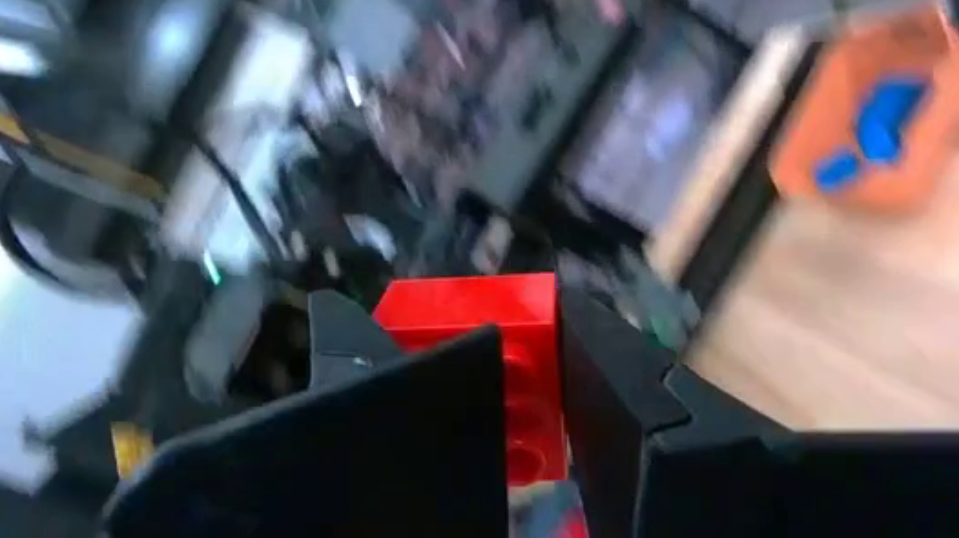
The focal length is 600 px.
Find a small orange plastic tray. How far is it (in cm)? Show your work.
Location: (907, 44)
Opposite edges: (836, 201), (936, 2)
Size in the image = sqrt((936 - 836)**2 + (201 - 2)**2) = 223 px
True size ~ 15.8 cm
Depth = focal length * true size / size in the image = 600 * 15.8 / 223 = 42.5 cm
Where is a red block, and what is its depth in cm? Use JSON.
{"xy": [509, 300], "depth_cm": 10.2}
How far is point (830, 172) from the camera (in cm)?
46.5
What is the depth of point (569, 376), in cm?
9.5
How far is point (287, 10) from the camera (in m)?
3.147
